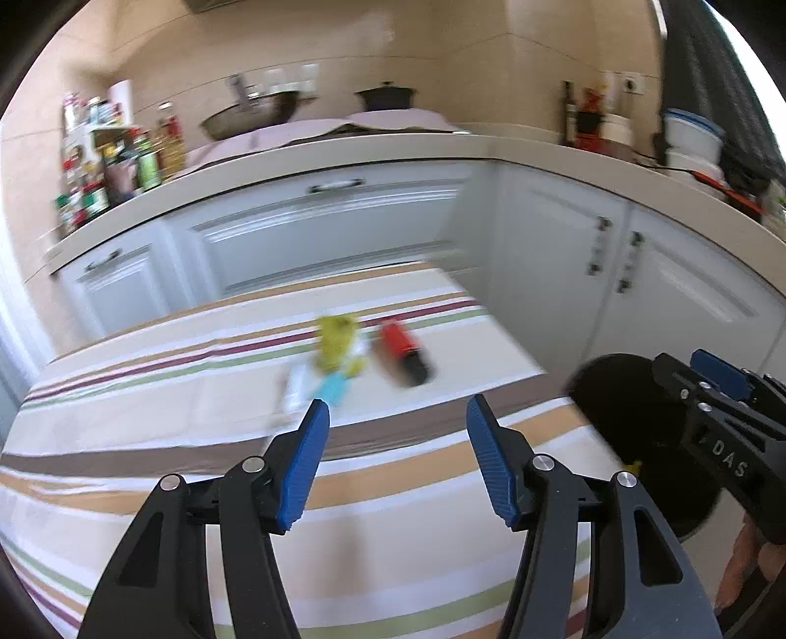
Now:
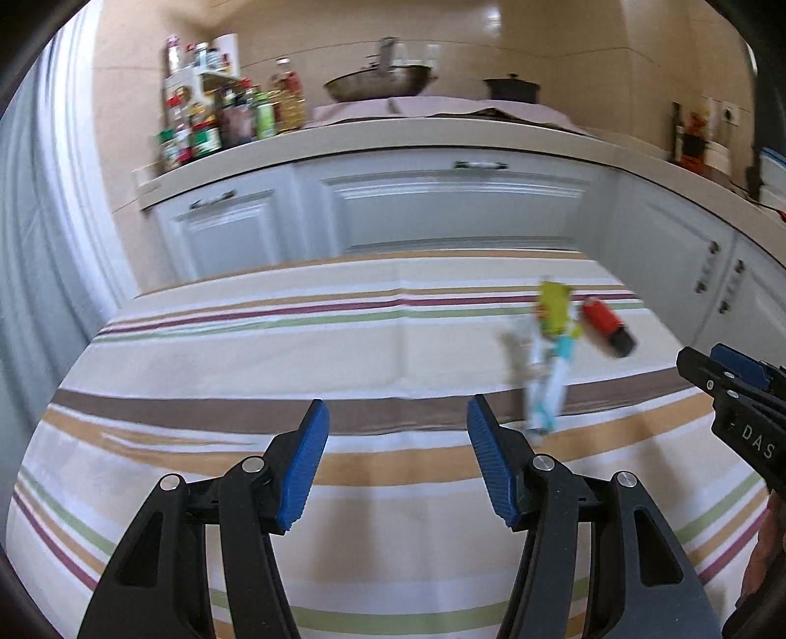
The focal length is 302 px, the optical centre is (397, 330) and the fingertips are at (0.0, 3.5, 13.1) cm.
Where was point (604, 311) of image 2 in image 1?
[399, 335]
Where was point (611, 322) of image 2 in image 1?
[402, 348]
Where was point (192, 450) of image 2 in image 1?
[90, 493]
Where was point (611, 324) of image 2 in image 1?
[402, 350]
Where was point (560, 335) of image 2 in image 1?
[334, 372]
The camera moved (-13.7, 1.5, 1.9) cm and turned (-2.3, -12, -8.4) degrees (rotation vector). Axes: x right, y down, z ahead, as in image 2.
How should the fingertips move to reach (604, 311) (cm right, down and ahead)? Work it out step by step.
Same point in image 1: (399, 335)
Lens distortion: too large to triangulate
Depth ≈ 23.0 cm
Right of the camera ≈ 19.1 cm
Down from the camera ≈ -1.7 cm
Offset = (right, down, depth) - fingertips = (19.1, -1.7, 23.0) - (0.0, 3.5, 13.1) = (19.1, -5.2, 9.9) cm
Between the fingers? no
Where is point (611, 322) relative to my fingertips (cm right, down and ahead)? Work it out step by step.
Same point in image 1: (402, 348)
Lens distortion: too large to triangulate
Depth ≈ 22.0 cm
Right of the camera ≈ 19.1 cm
Down from the camera ≈ -0.7 cm
Offset = (right, down, depth) - fingertips = (19.1, -0.7, 22.0) - (0.0, 3.5, 13.1) = (19.1, -4.2, 8.9) cm
Between the fingers? no
